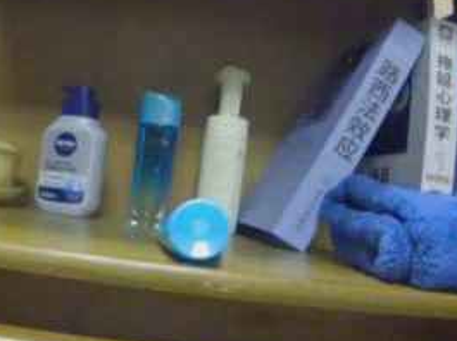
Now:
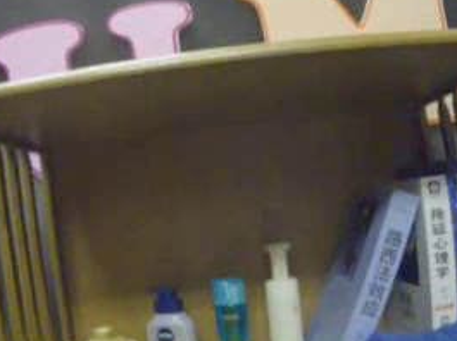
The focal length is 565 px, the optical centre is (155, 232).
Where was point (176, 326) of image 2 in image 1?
[83, 133]
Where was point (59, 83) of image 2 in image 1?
out of view
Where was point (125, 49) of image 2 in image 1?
out of view
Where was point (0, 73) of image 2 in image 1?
out of view
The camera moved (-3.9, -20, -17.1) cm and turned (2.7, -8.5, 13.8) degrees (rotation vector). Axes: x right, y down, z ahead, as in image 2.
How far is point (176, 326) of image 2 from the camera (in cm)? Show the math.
Same point in image 1: (83, 133)
Lens distortion: too large to triangulate
Depth by eye ≈ 69.6 cm
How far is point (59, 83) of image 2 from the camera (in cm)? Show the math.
Same point in image 1: out of view, so can't triangulate
Depth by eye ≈ 44.5 cm
